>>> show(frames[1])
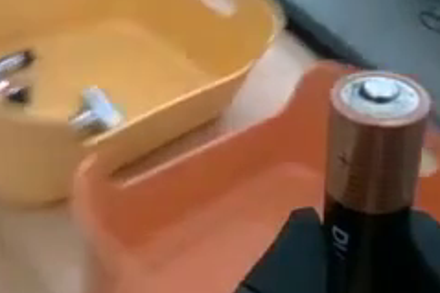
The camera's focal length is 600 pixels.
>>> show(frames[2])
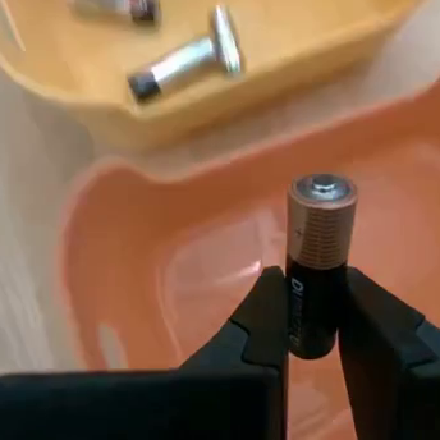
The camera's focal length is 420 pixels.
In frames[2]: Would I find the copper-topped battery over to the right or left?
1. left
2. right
2
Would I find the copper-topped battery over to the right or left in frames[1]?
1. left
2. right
2
